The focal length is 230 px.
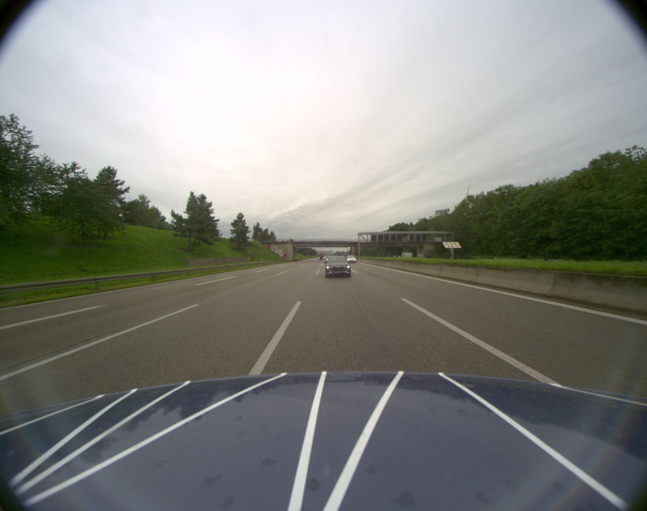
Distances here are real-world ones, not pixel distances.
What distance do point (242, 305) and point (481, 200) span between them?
7413 cm

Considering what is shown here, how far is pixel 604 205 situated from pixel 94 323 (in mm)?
51601

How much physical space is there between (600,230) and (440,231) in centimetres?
3459

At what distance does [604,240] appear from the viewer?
30.3 m

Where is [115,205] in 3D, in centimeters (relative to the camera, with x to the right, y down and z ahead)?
(-2328, -588, 2533)

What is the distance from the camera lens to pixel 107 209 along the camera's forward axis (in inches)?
949

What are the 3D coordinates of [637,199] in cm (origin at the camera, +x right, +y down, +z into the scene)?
(3570, -671, 2594)

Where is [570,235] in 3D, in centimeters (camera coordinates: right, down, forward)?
(3909, -364, 3613)

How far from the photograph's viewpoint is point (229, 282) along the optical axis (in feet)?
51.3

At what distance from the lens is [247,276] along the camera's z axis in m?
20.5

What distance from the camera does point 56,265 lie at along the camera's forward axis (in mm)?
19822

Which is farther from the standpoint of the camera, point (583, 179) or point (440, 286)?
point (583, 179)

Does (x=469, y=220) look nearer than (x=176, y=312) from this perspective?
No

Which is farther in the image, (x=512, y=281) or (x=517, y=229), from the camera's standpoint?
(x=517, y=229)

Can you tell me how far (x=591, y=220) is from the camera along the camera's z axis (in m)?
32.5

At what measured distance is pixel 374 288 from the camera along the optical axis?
11151 mm

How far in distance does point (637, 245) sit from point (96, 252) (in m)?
63.1

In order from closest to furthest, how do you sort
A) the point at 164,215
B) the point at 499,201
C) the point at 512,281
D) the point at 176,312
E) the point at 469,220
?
the point at 176,312 → the point at 512,281 → the point at 499,201 → the point at 469,220 → the point at 164,215

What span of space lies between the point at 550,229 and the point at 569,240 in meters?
2.92

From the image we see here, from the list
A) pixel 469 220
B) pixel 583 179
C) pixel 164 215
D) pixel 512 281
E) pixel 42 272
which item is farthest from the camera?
pixel 164 215

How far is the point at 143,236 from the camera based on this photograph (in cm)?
3605

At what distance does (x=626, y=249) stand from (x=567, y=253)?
623 cm

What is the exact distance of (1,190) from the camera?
17663mm
